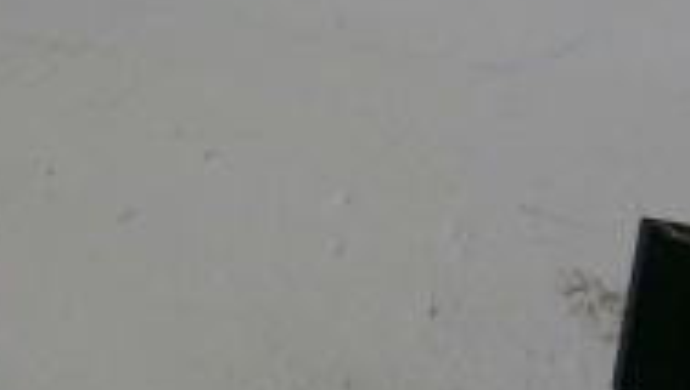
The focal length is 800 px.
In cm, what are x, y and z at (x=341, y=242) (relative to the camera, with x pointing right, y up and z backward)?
(-0.2, -1.1, -19.0)

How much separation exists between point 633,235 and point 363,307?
0.067m

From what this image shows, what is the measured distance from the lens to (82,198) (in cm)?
20.1

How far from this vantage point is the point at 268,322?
6.64 inches

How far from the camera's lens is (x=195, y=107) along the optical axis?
23.8cm

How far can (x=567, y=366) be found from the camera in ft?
0.532

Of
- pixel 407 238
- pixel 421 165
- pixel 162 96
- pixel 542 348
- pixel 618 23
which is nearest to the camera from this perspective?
pixel 542 348

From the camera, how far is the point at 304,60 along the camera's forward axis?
0.262m

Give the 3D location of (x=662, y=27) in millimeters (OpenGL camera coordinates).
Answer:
(101, 54, -280)

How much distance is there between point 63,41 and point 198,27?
1.91 inches

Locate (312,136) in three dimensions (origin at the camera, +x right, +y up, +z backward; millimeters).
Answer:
(-10, 16, -226)

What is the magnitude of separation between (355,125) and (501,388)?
0.097m

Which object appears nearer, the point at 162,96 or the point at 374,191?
the point at 374,191

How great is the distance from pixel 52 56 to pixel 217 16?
6.1cm

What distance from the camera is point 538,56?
0.264 meters

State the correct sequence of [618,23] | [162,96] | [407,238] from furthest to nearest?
[618,23] > [162,96] > [407,238]

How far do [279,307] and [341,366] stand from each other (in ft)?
0.068

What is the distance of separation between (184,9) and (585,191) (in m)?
0.163

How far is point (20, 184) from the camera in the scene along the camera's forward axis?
0.207 meters

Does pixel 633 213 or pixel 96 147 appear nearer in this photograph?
pixel 633 213

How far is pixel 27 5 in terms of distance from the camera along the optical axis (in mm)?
299

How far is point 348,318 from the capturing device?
0.558 feet

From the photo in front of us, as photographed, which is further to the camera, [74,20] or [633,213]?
[74,20]
